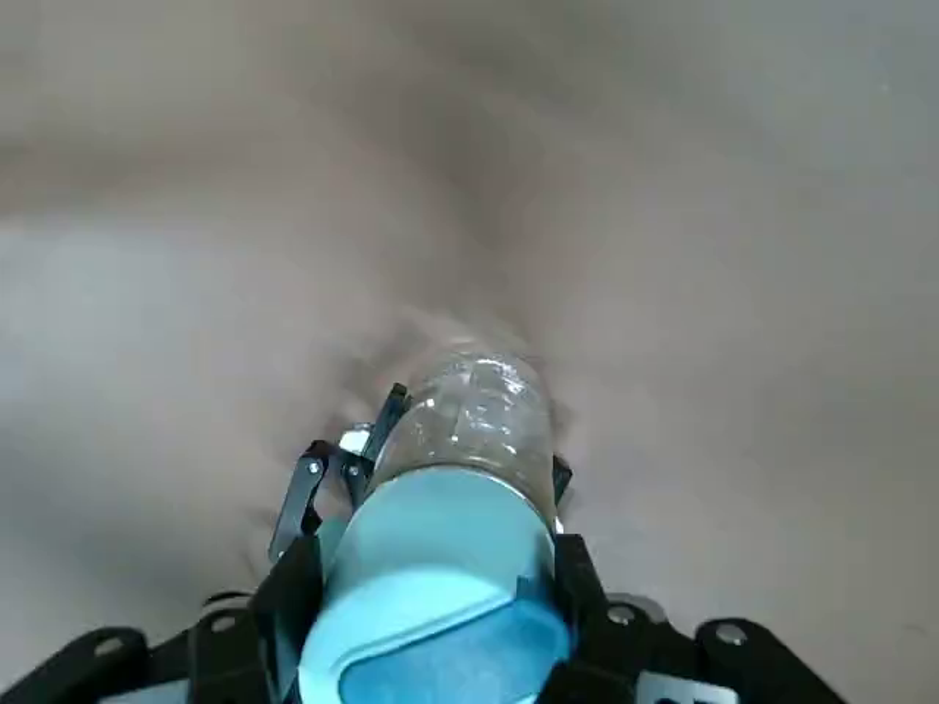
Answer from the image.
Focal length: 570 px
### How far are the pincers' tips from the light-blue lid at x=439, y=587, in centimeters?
3.6 centimeters

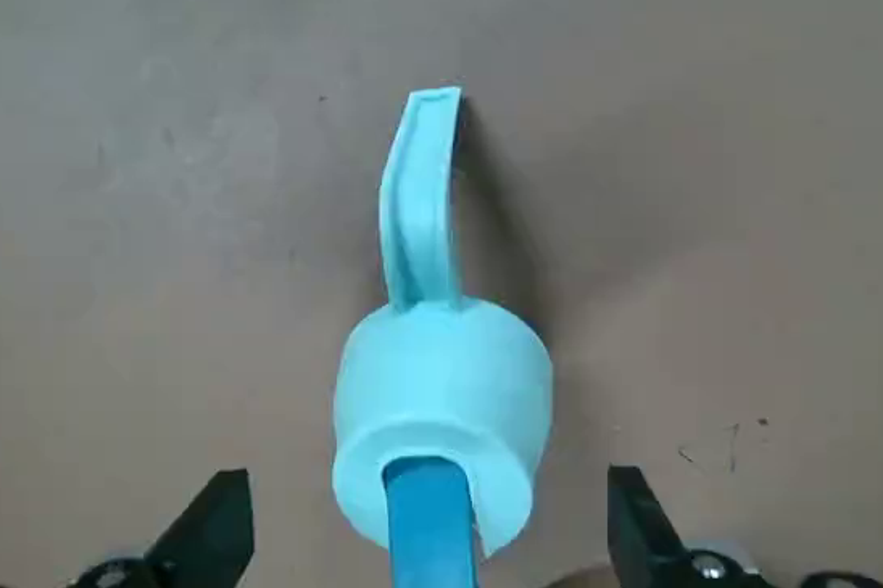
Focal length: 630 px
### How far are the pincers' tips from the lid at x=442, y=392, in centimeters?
2.1 centimeters

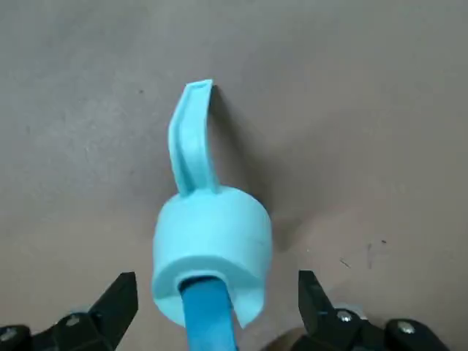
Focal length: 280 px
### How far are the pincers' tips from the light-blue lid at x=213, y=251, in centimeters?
4.2 centimeters

